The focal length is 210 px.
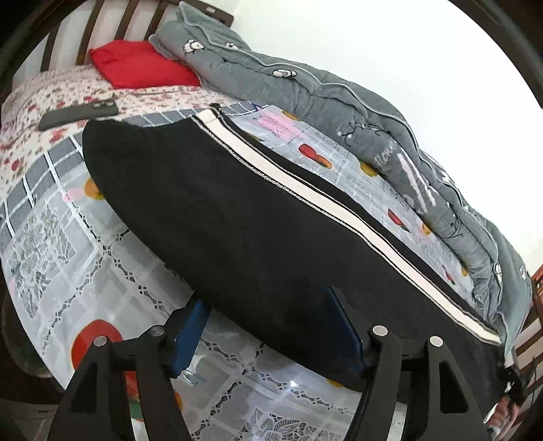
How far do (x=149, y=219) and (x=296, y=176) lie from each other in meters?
0.188

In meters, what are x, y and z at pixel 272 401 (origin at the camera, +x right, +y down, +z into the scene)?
(0.002, 0.098, 0.094)

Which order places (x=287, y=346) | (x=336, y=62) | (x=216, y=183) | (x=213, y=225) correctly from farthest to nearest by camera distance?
(x=336, y=62) > (x=216, y=183) > (x=213, y=225) > (x=287, y=346)

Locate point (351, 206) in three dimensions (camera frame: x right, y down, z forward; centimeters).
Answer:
(11.5, -4.0, 27.0)

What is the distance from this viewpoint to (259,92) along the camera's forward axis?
47.3 cm

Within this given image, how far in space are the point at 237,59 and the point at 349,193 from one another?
0.493m

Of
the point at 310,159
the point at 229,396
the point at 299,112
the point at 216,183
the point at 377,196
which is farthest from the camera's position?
the point at 299,112

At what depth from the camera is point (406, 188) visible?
0.449 meters

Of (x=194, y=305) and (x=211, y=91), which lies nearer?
(x=194, y=305)

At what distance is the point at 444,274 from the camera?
1.228ft

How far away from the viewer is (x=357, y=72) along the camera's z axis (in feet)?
1.862

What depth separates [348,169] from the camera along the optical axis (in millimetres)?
445

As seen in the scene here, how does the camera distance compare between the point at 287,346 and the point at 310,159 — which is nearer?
the point at 287,346

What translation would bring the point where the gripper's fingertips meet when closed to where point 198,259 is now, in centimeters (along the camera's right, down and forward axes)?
(-4.1, -2.0, -1.1)

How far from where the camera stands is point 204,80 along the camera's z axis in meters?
0.465

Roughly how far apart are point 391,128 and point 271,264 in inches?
22.03

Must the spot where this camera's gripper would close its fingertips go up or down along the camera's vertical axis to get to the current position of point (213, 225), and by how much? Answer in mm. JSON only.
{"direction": "up", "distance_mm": 41}

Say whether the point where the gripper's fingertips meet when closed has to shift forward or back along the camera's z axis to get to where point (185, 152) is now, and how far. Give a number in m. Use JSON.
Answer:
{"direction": "forward", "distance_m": 0.046}

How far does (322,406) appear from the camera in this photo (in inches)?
3.96

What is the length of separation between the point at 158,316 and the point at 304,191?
0.652ft

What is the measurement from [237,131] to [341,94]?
1.352ft

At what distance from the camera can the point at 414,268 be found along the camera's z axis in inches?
10.13

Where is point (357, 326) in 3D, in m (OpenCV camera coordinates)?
(0.039, 0.040, 0.080)

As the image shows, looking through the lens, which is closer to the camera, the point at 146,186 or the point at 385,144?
the point at 146,186

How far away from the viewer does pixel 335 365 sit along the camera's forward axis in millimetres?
115

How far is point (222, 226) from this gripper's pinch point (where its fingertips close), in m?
0.052

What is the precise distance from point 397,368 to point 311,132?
0.522 metres
